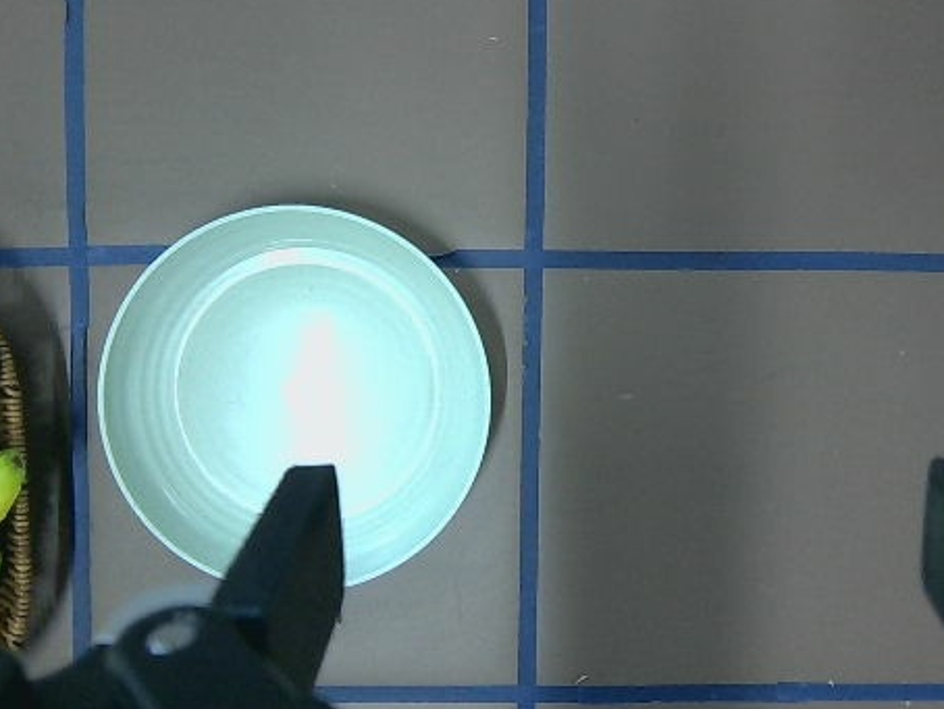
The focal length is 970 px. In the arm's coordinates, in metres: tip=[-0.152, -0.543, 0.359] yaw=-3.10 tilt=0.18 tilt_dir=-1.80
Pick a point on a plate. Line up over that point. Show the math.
Plate: pixel (292, 335)
Where the gripper would land: (567, 299)
Gap right in the picture: about -0.145 m
Gap up in the picture: about -0.016 m
Picture right, in the arm's axes = (cos(yaw), sin(yaw)) = (cos(-3.10), sin(-3.10)) = (-0.999, -0.042)
Picture up, in the arm's axes = (-sin(yaw), cos(yaw)) = (0.042, -0.999)
Move = gap right * picture right + gap up * picture up = -0.145 * (-0.999, -0.042) + (-0.016) * (0.042, -0.999) = (0.144, 0.022) m
Target = tip + move = (-0.152, -0.543) + (0.144, 0.022) = (-0.008, -0.521) m
Length of the move = sqrt(0.144^2 + 0.022^2) = 0.146 m
Already lined up (within 0.02 m)? 0.146 >= 0.02, so no
